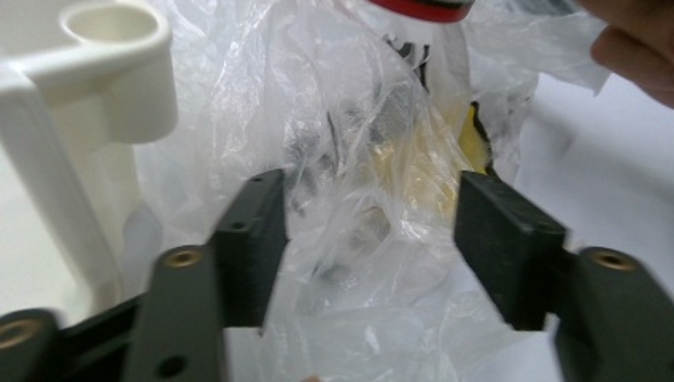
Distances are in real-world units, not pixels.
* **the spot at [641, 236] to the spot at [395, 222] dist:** 15.0 cm
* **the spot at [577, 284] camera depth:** 6.0 cm
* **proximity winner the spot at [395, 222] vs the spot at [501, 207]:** the spot at [501, 207]
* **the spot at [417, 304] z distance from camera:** 12.0 cm
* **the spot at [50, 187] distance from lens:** 6.3 cm
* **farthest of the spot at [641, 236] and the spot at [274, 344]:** the spot at [641, 236]
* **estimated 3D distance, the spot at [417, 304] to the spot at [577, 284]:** 6.6 cm
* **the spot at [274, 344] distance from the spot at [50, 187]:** 6.7 cm
